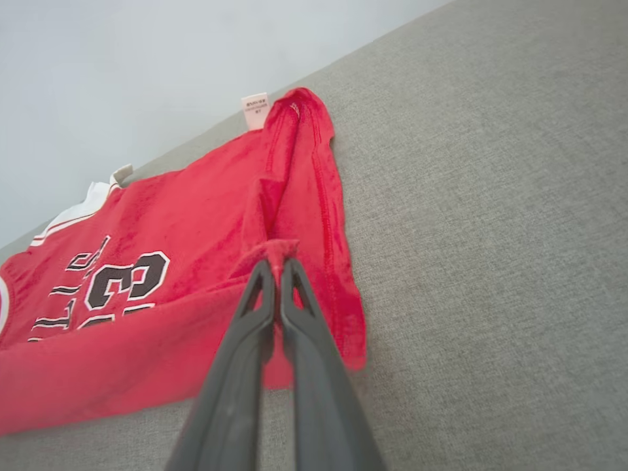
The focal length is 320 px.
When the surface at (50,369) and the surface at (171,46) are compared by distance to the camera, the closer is the surface at (50,369).
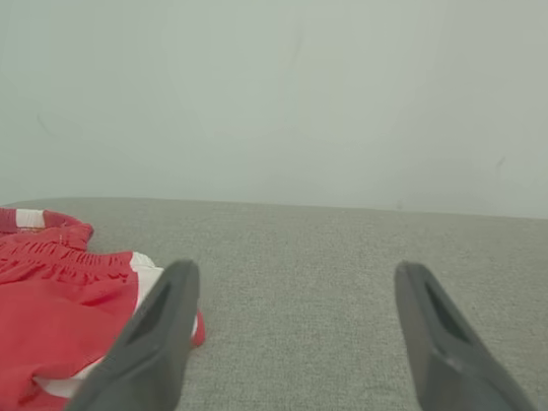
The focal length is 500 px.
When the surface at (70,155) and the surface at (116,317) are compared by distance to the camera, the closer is the surface at (116,317).
